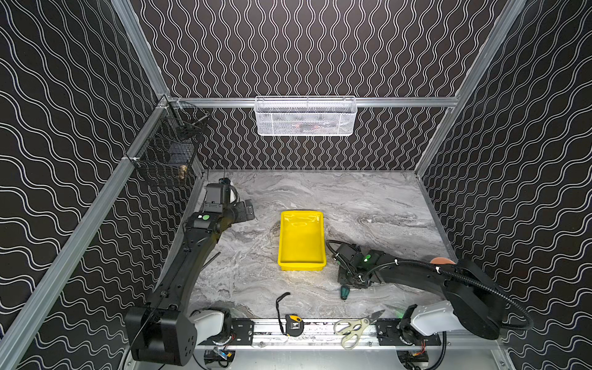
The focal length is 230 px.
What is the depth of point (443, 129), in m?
1.032
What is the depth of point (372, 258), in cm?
63.7
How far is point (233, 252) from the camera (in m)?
0.942
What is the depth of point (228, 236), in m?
0.988
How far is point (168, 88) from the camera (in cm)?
92.4
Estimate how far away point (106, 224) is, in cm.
65.9
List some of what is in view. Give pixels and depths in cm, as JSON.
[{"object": "aluminium base rail", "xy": [356, 332], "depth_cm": 75.5}, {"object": "white wire mesh basket", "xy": [315, 114], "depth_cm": 61.2}, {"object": "black yellow tape measure", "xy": [294, 324], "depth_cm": 74.7}, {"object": "yellow plastic bin", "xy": [302, 244], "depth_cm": 97.1}, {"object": "beige handled scissors", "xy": [351, 330], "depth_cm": 75.9}]
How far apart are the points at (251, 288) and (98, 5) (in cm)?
97.6
